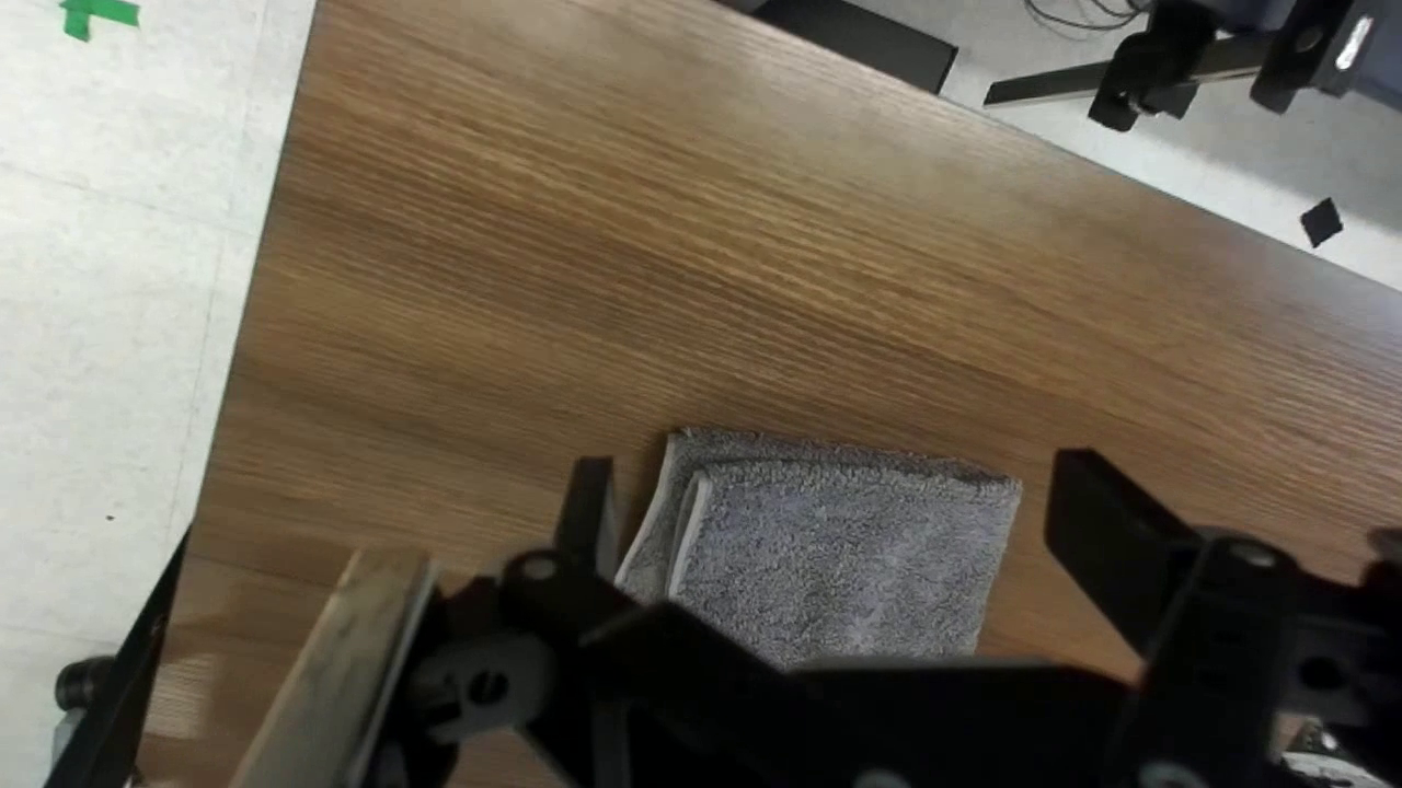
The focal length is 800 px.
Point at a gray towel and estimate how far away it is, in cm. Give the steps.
Location: (819, 543)
Opposite edges: (639, 532), (991, 579)
Size in the image = sqrt((991 - 639)**2 + (579 - 532)**2) = 355 px
Actual size ~ 19.8 cm
Depth = focal length * actual size / size in the image = 800 * 19.8 / 355 = 44.6 cm
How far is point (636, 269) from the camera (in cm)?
37.5
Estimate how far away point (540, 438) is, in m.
0.396
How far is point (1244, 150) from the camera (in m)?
1.328
